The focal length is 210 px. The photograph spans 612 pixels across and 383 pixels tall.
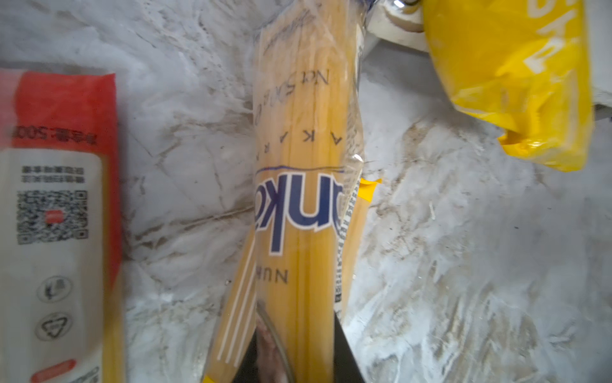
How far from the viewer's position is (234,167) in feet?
0.510

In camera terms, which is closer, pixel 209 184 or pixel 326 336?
pixel 326 336

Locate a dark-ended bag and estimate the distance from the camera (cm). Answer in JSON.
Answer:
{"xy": [298, 198], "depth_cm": 6.8}

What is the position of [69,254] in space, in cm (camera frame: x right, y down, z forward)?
(-11.0, 2.3, 10.1)

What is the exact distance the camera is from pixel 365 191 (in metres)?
0.163

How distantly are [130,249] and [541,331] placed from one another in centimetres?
46.0

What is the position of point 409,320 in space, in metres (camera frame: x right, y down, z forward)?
(0.101, 0.104, 0.203)

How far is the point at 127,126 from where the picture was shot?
134 mm

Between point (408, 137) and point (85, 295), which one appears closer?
point (85, 295)

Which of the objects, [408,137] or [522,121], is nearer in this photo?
[522,121]

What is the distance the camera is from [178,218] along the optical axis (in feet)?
0.463

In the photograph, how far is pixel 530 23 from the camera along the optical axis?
10.0cm

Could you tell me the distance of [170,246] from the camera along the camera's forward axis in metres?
0.139

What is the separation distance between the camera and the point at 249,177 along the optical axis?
0.522 feet

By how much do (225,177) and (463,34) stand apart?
0.162 meters

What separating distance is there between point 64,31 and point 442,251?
334 mm

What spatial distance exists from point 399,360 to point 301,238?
0.201m

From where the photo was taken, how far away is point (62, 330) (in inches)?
3.83
